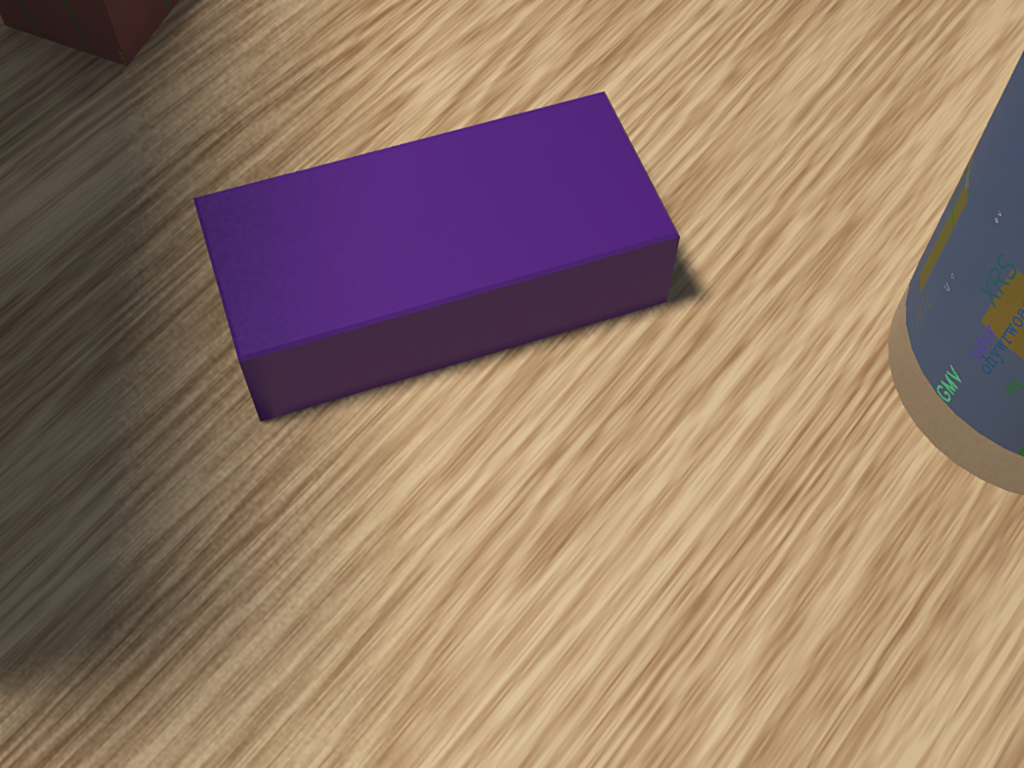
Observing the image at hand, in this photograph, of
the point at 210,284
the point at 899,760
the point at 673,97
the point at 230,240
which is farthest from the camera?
the point at 673,97

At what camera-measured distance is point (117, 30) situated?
0.322 metres

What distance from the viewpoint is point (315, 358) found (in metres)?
0.263

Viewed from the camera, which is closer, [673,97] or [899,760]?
[899,760]

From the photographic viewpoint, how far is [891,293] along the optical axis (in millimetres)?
297

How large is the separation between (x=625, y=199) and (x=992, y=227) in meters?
0.080

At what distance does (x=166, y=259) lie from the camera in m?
0.301

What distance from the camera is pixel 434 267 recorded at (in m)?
0.266

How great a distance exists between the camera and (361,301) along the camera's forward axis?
262mm

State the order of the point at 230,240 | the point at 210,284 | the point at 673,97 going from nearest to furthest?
the point at 230,240 < the point at 210,284 < the point at 673,97

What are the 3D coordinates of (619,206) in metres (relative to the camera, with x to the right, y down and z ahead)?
(0.024, -0.040, 0.275)

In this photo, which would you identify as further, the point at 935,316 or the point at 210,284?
the point at 210,284

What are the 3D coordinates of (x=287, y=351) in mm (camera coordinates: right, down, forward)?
(-47, -7, 257)

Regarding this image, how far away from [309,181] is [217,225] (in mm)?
23

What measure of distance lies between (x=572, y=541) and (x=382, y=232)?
0.079 metres

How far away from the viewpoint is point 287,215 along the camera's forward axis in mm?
273

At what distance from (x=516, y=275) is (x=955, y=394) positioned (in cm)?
9.6

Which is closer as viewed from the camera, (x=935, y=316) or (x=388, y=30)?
(x=935, y=316)

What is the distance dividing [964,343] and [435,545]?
0.383 ft

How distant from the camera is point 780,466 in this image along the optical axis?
0.273 m

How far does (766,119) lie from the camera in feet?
1.064

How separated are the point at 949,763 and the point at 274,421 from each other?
0.158 meters

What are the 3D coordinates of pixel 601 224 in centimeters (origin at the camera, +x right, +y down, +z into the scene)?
(2.0, -3.5, 27.2)
